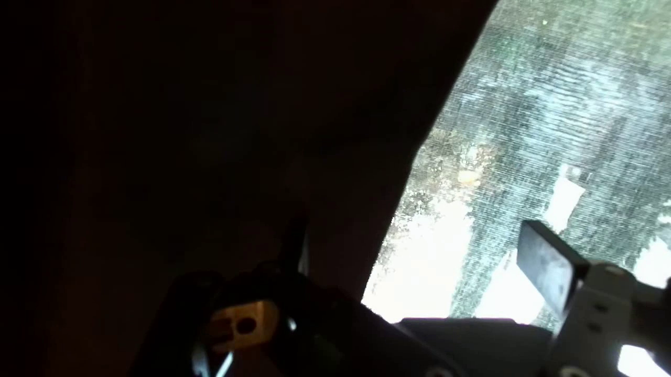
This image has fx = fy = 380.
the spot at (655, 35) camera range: 29 centimetres
